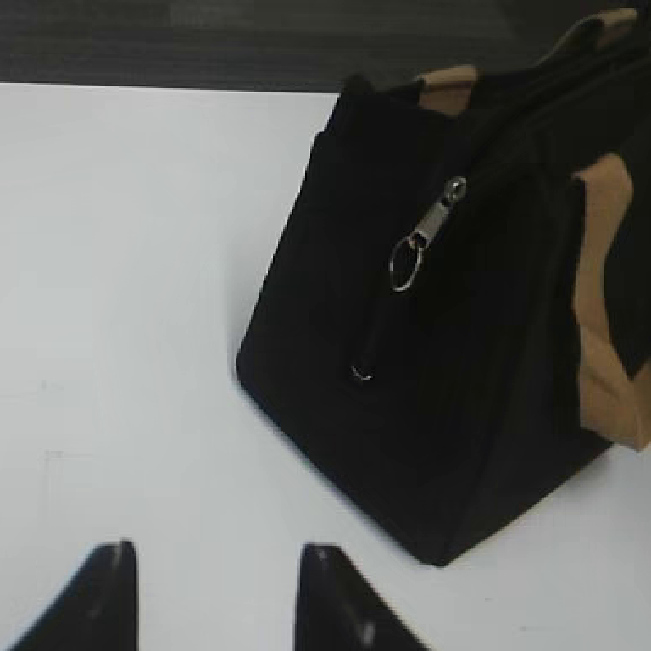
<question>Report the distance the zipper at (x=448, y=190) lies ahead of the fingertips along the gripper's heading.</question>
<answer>The zipper at (x=448, y=190) is 19.4 centimetres ahead.</answer>
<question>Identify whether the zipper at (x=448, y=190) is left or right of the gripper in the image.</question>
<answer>For the zipper at (x=448, y=190), it's right.</answer>
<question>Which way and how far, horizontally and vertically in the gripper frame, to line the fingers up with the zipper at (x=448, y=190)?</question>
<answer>Move 8.1 centimetres right and 3.3 centimetres up.</answer>
